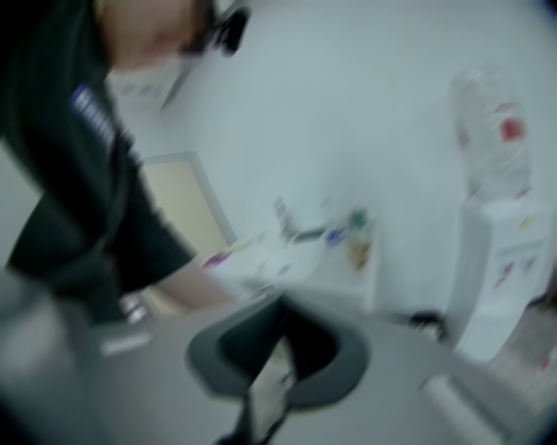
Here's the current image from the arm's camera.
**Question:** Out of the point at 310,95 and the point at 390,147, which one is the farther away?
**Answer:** The point at 310,95

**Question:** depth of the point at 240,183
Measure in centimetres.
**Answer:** 111.9 cm

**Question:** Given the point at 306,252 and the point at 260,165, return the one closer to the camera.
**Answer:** The point at 306,252

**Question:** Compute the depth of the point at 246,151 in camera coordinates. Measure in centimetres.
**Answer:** 98.1 cm

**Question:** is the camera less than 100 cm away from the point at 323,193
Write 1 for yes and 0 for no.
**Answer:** 1

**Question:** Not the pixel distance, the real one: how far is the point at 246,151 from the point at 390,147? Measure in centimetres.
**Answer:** 87.2 cm

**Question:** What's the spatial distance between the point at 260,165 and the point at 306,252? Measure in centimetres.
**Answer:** 63.1 cm

